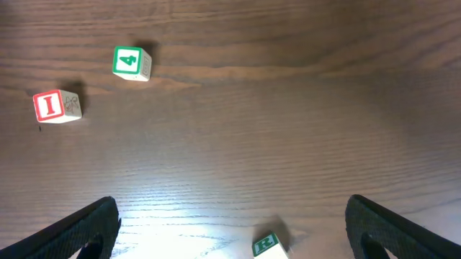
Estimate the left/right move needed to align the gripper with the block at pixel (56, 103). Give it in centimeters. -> 18.2 left
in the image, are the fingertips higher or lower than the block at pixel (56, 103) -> lower
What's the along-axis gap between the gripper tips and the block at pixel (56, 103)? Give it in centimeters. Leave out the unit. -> 16.0
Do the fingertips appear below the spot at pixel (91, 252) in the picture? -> no
